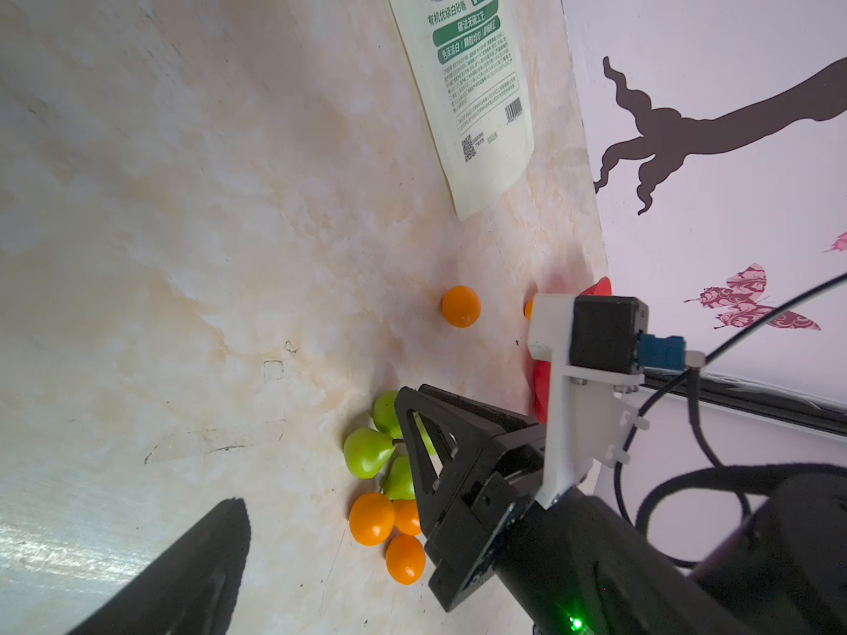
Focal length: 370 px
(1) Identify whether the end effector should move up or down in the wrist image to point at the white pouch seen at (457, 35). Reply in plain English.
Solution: In the gripper's camera frame, the direction toward the white pouch seen at (457, 35) is up.
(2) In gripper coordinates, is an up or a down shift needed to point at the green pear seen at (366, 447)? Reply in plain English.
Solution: In the gripper's own frame, pointing straight at the green pear seen at (366, 447) requires the gripper to move down.
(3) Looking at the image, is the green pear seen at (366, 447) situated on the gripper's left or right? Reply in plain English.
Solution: Aligning the TCP with the green pear seen at (366, 447) requires a shift to the left.
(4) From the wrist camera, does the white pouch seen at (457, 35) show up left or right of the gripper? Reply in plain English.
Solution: In this image, the white pouch seen at (457, 35) sits on the gripper's right.
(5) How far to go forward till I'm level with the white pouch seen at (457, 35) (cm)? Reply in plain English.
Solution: Moving straight along its axis, the tool tip reaches the level of the white pouch seen at (457, 35) after 26.5 cm.
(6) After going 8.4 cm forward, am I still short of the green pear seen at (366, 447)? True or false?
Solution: true
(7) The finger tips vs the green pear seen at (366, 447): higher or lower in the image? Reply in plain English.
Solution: In the image, the finger tips appear lower than the green pear seen at (366, 447).
